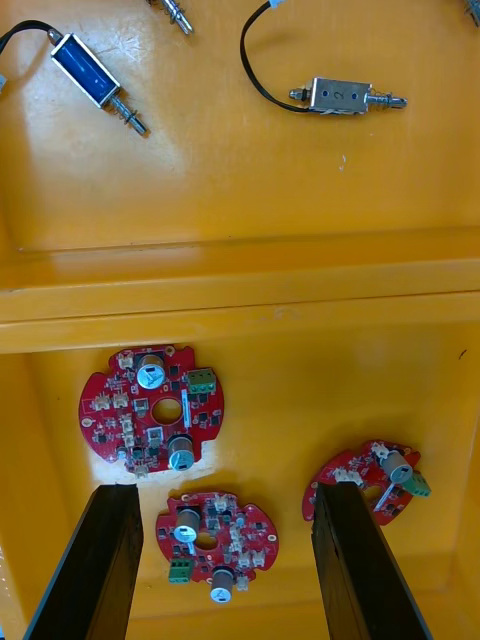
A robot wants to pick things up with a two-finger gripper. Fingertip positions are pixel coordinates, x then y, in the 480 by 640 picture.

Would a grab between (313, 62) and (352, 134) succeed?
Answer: Yes

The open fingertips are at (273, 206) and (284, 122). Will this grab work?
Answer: No

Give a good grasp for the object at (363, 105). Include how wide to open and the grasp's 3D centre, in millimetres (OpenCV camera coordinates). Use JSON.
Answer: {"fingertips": [[341, 139], [352, 63]], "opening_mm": 36, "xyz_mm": [61, -110, 205]}

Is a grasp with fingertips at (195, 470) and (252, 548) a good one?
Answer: No

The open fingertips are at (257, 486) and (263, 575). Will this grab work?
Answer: Yes

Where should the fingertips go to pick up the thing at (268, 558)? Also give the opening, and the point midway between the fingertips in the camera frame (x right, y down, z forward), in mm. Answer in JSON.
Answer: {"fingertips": [[167, 551], [284, 546]], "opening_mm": 88, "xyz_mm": [-3, 180, 294]}

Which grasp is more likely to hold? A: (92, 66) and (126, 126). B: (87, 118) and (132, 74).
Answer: B

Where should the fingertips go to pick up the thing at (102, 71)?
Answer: [[82, 120], [133, 66]]

